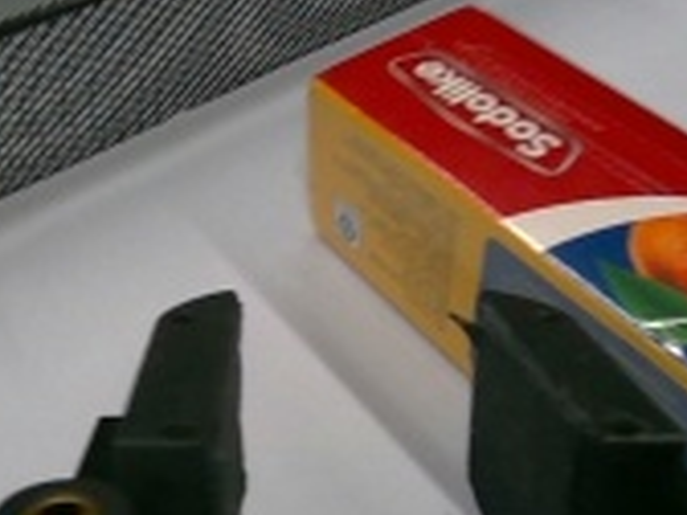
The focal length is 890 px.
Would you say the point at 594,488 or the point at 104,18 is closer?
the point at 594,488

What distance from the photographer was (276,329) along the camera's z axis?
0.754 ft

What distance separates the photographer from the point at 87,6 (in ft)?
0.74

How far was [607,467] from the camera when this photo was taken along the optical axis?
7.2cm

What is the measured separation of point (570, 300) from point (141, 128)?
0.16 m

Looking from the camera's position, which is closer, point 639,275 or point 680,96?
point 639,275

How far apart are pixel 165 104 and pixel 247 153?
30 millimetres

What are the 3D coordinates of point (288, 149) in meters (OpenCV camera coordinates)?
(-0.018, -0.033, 0.278)

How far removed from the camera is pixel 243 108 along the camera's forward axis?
0.29 meters

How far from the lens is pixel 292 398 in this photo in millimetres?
215

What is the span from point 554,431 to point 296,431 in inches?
5.39

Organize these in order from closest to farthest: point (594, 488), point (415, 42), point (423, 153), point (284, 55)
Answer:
point (594, 488) → point (423, 153) → point (415, 42) → point (284, 55)

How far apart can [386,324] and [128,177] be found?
0.308ft

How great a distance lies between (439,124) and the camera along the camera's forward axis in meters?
0.20

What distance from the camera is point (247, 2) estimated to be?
0.27m

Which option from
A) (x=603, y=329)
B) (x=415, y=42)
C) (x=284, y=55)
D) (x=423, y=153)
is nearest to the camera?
(x=603, y=329)

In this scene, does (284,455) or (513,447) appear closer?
(513,447)

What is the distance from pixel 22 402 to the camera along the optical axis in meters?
0.21

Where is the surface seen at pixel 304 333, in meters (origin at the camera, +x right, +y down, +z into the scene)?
(-0.010, 0.020, 0.229)

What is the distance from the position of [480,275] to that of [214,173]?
106mm

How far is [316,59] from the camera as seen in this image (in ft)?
1.01

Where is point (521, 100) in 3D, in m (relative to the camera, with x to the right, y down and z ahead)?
(0.041, -0.036, 0.211)

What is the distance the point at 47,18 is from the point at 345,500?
0.14m
